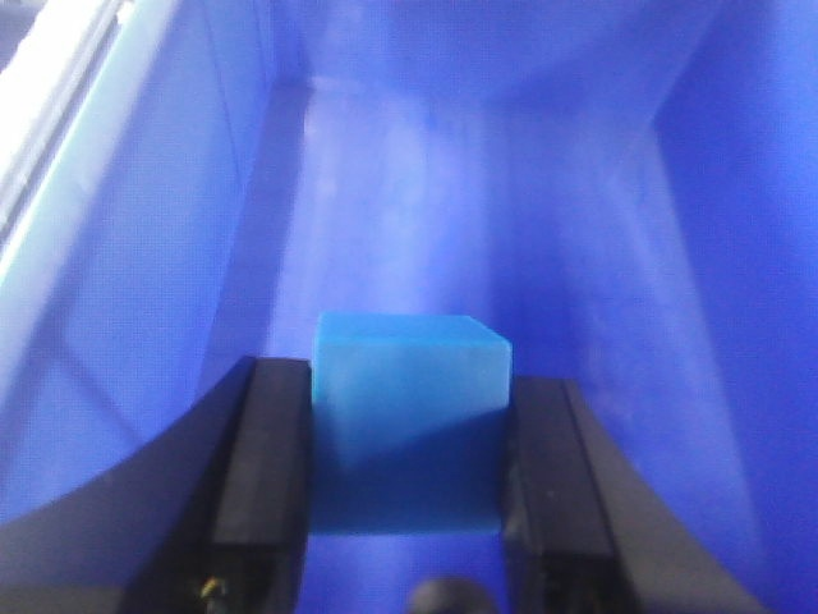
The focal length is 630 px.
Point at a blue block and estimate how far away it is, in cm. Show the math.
Location: (410, 389)
Opposite edges: (315, 422), (504, 426)
Size in pixels = √((504 − 315)² + (426 − 422)²) = 189 px
True size ≈ 3.1 cm
Depth = focal length × true size / size in pixels = 630 × 3.1 / 189 = 10.3 cm
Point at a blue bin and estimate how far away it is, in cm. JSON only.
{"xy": [583, 175], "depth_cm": 46.3}
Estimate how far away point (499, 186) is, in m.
0.448
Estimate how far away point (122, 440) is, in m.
0.248
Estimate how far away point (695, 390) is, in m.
0.372
